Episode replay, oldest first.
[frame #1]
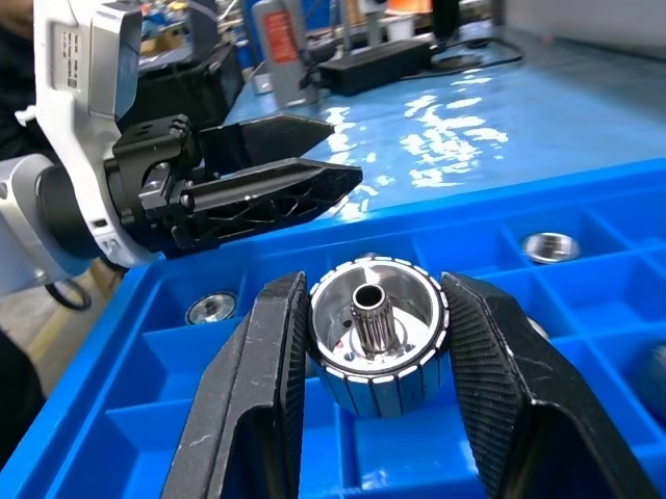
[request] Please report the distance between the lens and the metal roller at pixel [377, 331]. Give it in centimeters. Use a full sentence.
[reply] The scene depth at the metal roller at pixel [377, 331] is 8.9 centimetres.
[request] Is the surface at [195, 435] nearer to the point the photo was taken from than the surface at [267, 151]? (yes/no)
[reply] yes
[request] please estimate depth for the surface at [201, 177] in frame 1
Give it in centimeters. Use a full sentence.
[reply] The surface at [201, 177] in frame 1 has a depth from the camera of 19.3 centimetres.
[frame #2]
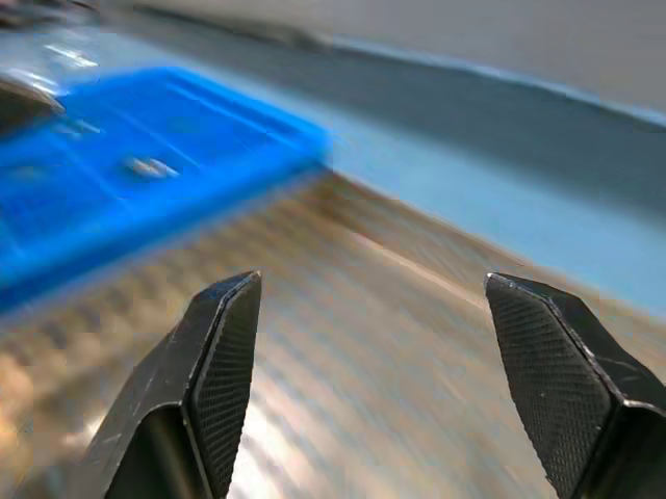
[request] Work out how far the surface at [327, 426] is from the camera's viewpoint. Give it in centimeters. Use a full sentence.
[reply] Seen from the camera, the surface at [327, 426] lies at a depth of 17.1 centimetres.
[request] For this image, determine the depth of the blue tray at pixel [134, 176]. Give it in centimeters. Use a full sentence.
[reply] From where the picture was taken, the blue tray at pixel [134, 176] is about 28.3 centimetres away.
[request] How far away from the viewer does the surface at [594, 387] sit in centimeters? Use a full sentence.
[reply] From where the picture was taken, the surface at [594, 387] is about 6.3 centimetres away.
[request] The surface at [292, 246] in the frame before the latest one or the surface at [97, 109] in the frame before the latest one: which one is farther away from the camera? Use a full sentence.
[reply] Of the surface at [292, 246] in the frame before the latest one and the surface at [97, 109] in the frame before the latest one, the one farther from the camera is the surface at [292, 246] in the frame before the latest one.
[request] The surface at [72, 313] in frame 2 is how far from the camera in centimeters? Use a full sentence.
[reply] The surface at [72, 313] in frame 2 is at a depth of 20.3 centimetres.
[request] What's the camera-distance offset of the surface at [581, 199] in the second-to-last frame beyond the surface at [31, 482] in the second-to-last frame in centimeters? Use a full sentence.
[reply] Subtracting the depth of the surface at [31, 482] in the second-to-last frame from that of the surface at [581, 199] in the second-to-last frame gives 8.7 centimetres.
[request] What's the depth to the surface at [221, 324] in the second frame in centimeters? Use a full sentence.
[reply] Along the camera's viewing axis, the surface at [221, 324] in the second frame is 7.4 centimetres out.
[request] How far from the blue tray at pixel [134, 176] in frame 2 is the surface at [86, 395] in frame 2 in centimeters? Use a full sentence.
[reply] The distance from the surface at [86, 395] in frame 2 to the blue tray at pixel [134, 176] in frame 2 is 15.9 centimetres.
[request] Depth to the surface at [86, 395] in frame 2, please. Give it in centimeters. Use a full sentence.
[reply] The distance between the lens and the surface at [86, 395] in frame 2 is 17.8 centimetres.
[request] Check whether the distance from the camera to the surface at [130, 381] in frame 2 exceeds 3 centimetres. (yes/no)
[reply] yes
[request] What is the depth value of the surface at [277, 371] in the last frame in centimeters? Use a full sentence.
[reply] The surface at [277, 371] in the last frame has a depth from the camera of 19.4 centimetres.
